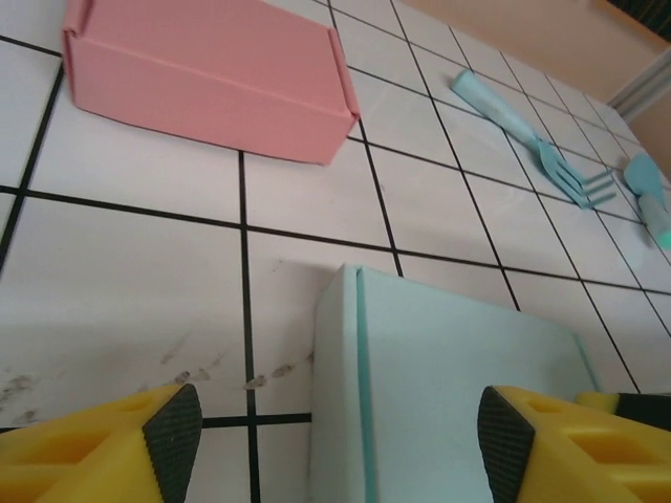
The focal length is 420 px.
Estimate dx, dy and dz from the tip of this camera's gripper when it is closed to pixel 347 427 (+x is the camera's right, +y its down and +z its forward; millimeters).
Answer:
(4, 28, 56)

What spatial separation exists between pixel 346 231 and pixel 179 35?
14.2 centimetres

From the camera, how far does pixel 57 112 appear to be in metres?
0.210

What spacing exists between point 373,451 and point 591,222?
400 mm

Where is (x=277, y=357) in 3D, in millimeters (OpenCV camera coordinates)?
(-26, 48, 193)

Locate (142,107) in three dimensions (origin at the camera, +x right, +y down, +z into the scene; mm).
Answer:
(-101, -78, 218)

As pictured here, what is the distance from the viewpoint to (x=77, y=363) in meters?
0.155

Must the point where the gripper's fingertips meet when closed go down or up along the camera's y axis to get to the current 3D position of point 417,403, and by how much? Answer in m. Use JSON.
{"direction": "down", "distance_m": 0.026}

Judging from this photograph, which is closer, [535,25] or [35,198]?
[35,198]

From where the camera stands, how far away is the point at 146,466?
7.0cm

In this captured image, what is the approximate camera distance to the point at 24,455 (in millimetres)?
63

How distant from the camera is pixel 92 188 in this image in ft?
0.645

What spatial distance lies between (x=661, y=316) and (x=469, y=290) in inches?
9.75

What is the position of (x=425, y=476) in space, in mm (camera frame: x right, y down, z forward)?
(33, 81, 149)

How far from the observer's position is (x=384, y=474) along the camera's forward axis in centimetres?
14.3

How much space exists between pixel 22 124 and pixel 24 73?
0.120ft

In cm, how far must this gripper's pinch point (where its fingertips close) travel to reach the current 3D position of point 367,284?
9.7

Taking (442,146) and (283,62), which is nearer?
(283,62)

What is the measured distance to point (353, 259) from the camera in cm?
24.9

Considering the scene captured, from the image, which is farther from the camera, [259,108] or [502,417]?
[259,108]

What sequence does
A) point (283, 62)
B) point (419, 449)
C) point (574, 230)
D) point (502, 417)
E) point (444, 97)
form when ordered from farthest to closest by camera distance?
point (444, 97) → point (574, 230) → point (283, 62) → point (419, 449) → point (502, 417)

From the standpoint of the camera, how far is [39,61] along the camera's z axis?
222 millimetres

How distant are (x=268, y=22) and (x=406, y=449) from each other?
0.259 meters

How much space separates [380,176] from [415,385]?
0.176m

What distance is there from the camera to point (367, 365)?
0.165 meters

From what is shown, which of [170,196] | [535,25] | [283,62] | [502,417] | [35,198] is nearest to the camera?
[502,417]

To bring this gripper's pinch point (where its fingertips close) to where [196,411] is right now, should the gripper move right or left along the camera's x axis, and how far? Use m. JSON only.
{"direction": "left", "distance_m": 0.032}
